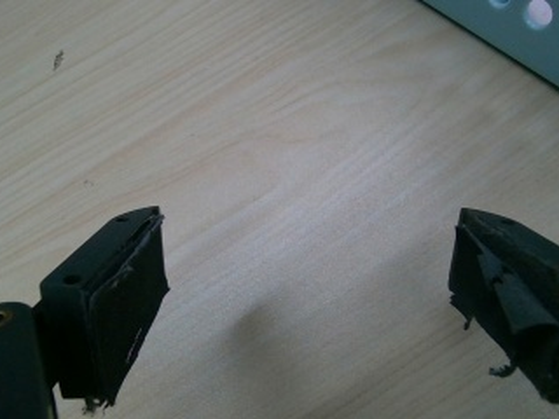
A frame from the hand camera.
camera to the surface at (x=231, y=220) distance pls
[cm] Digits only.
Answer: 13.9
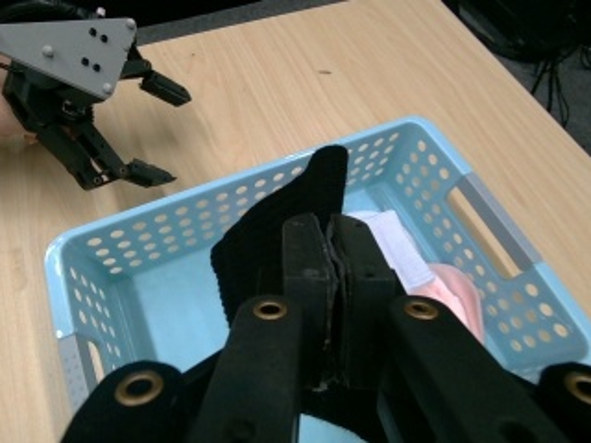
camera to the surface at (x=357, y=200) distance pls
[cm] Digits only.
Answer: 37.9
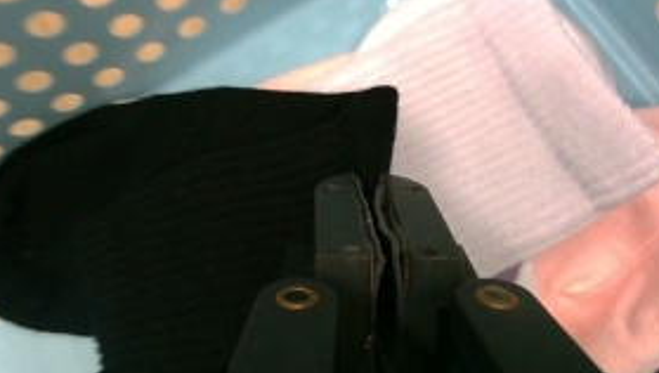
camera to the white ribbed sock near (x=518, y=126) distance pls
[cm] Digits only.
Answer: 13.5
